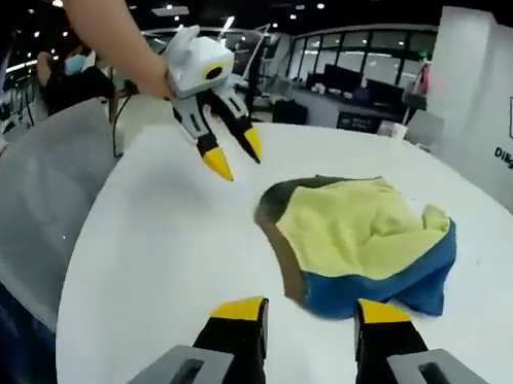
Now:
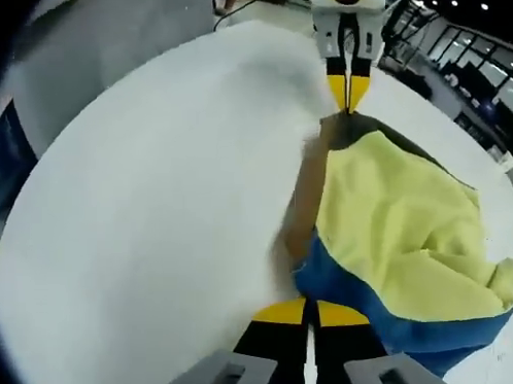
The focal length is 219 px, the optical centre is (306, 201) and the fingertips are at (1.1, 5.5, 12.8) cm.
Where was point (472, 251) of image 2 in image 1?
[402, 217]
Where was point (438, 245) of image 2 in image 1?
[380, 228]
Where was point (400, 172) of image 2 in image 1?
[329, 201]
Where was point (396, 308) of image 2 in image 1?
[381, 274]
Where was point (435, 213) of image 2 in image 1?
[365, 211]
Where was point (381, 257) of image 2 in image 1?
[351, 256]
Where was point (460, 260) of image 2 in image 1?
[399, 226]
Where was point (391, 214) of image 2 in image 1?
[341, 229]
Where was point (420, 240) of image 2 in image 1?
[367, 232]
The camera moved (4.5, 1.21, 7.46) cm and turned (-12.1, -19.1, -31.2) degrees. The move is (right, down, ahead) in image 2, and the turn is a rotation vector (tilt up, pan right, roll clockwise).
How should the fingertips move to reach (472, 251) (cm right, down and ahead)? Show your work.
Match in image 1: (402, 217)
Lens distortion: too large to triangulate
Depth ≈ 14.7 cm
Right of the camera ≈ 14.4 cm
Down from the camera ≈ 4.4 cm
Offset = (right, down, depth) − fingertips = (14.4, 4.4, 14.7) − (1.1, 5.5, 12.8) = (13.3, -1.1, 1.9) cm
If I closed now, would that point be between the fingertips? no
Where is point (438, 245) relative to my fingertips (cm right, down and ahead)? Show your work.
Match in image 1: (380, 228)
Lens distortion: too large to triangulate
Depth ≈ 16.4 cm
Right of the camera ≈ 11.5 cm
Down from the camera ≈ 3.9 cm
Offset = (right, down, depth) − fingertips = (11.5, 3.9, 16.4) − (1.1, 5.5, 12.8) = (10.4, -1.6, 3.6) cm
If I closed now, would that point be between the fingertips? no
